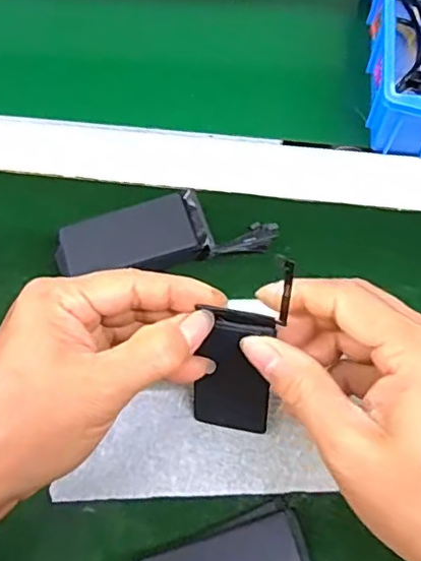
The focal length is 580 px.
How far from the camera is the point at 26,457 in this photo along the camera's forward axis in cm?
22.6

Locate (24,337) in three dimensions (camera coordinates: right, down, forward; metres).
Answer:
(-0.076, 0.022, 0.239)

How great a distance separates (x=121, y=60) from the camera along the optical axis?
0.52m

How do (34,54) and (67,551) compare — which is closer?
(67,551)

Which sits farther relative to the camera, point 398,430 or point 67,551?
point 67,551

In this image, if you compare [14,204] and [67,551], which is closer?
[67,551]

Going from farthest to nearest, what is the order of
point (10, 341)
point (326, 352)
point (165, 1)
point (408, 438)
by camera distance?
point (165, 1) > point (326, 352) > point (10, 341) > point (408, 438)

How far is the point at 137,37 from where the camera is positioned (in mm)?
511

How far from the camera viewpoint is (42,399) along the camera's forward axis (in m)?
0.23

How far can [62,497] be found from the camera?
306 millimetres

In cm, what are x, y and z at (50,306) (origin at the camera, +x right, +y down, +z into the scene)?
(-6.7, 1.0, 24.2)

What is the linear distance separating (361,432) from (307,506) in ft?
0.33

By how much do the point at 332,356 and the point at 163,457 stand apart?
0.10m

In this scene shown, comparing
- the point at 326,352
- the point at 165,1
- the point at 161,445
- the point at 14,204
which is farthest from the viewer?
the point at 165,1

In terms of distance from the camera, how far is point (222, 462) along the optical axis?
31.4 cm

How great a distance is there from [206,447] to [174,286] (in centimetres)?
10.1

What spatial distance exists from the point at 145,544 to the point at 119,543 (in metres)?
0.01

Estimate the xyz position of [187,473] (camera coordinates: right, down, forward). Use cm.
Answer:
(-1.3, 9.4, 31.1)

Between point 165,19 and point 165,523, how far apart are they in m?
0.41

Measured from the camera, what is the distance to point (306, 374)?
240 millimetres

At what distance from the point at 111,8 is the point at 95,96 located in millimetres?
83

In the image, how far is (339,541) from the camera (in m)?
0.30

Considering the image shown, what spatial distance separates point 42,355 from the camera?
236mm
